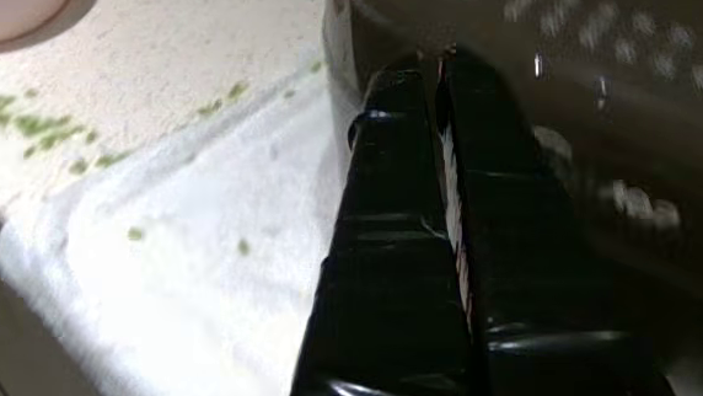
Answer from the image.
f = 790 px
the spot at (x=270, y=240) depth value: 15in
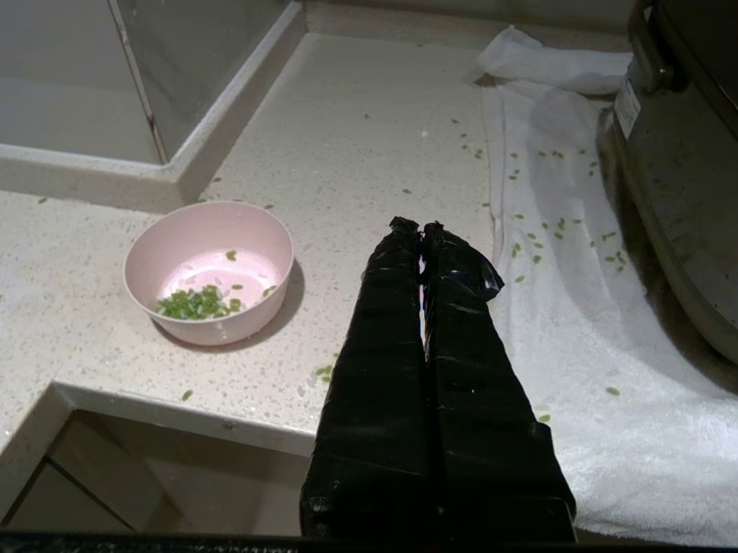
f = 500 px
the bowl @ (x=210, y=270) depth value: 16in
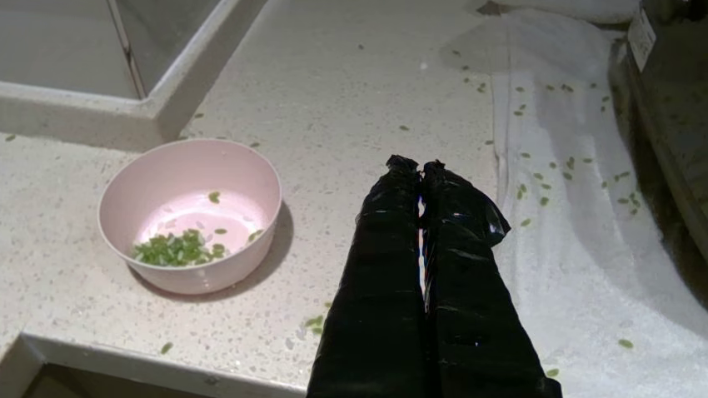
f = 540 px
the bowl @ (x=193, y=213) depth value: 16in
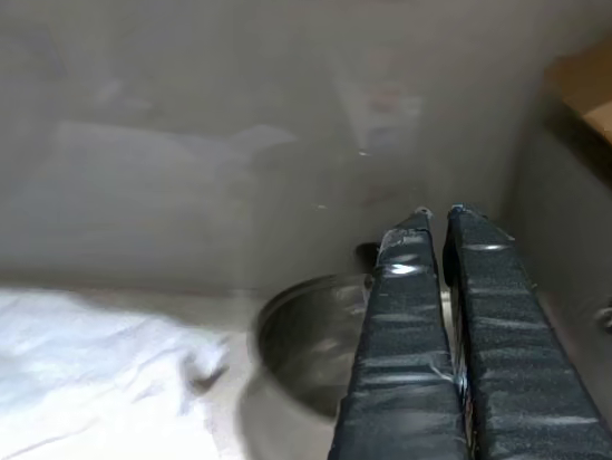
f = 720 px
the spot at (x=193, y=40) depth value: 28in
